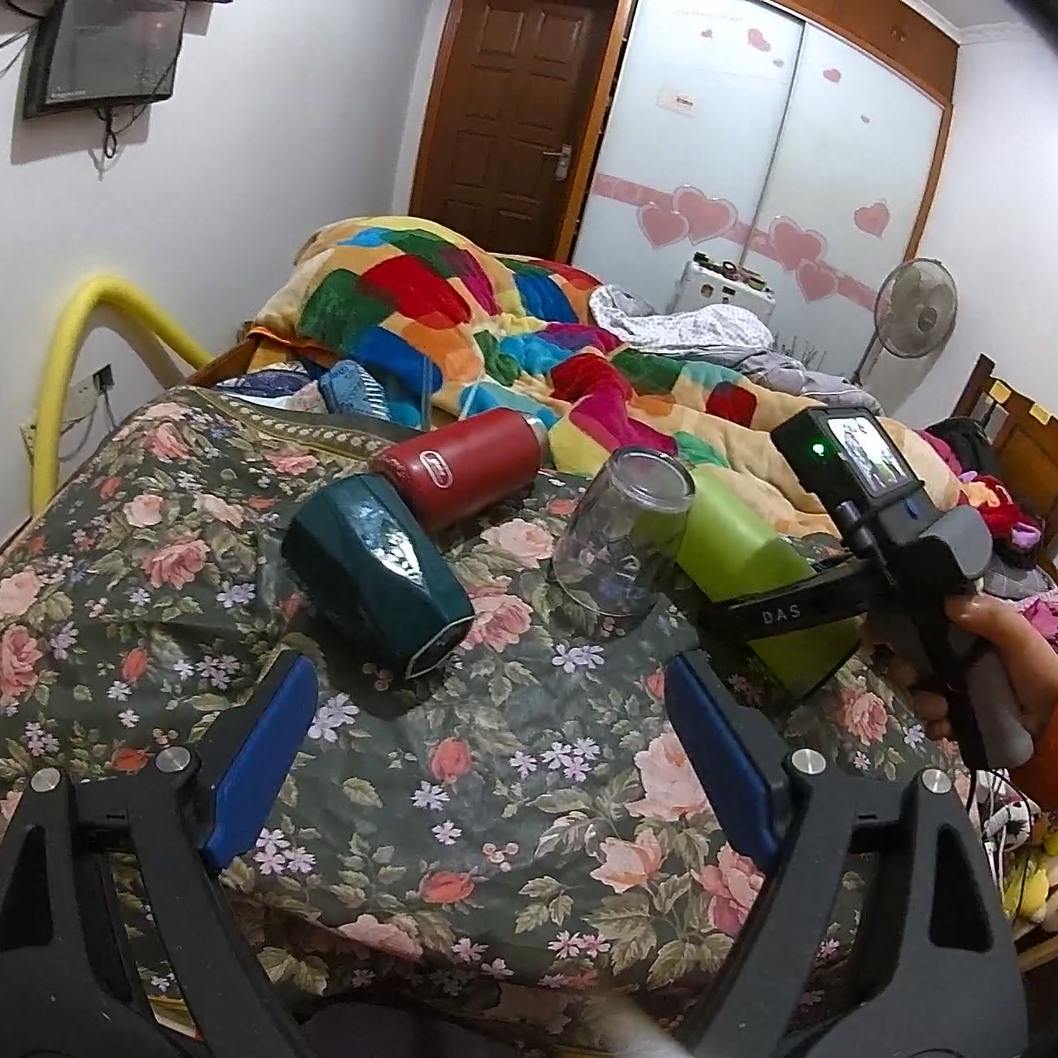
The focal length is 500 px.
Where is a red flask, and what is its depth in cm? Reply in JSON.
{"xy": [461, 469], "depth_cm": 29.6}
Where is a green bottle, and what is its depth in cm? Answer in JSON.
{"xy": [726, 562], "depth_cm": 28.0}
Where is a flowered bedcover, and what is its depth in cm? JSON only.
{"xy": [490, 815], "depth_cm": 19.7}
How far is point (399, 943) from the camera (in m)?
0.149
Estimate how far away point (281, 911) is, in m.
0.149
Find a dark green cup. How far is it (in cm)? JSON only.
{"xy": [376, 570], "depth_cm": 21.7}
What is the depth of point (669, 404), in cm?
70.5
